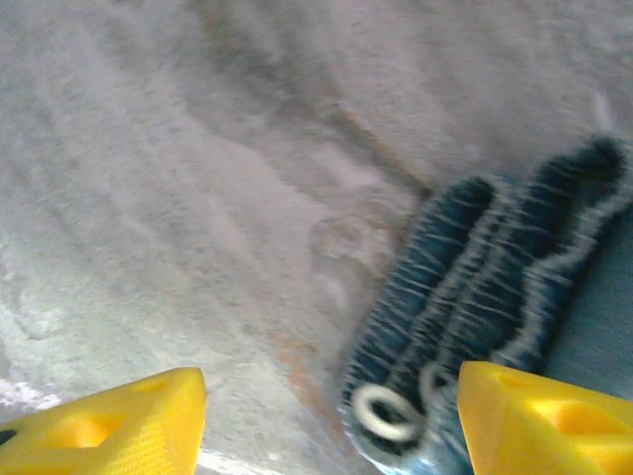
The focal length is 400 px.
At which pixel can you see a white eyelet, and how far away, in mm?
(384, 409), 177 mm

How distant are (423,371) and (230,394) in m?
0.092

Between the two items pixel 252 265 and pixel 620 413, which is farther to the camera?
pixel 252 265

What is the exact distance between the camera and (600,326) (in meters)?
0.151

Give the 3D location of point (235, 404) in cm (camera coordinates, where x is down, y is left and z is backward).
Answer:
(8.1, 3.9, -19.2)

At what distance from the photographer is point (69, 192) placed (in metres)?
0.164

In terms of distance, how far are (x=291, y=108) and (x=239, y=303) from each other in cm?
9.8

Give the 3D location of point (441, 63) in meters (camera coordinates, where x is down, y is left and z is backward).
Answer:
(-0.097, -0.070, -0.219)

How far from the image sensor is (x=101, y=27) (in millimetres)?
164

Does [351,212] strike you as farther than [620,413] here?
Yes

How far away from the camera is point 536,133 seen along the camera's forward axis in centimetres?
24.5

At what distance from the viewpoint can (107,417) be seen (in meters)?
0.071

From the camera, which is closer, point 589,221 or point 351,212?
point 589,221

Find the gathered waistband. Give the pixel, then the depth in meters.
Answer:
(479, 288), 0.182 meters

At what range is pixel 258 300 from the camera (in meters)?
0.193

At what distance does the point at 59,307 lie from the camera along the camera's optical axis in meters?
0.165

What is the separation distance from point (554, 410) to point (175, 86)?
0.586 ft

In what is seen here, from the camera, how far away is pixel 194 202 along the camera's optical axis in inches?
7.12

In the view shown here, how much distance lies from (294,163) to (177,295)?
0.273 ft
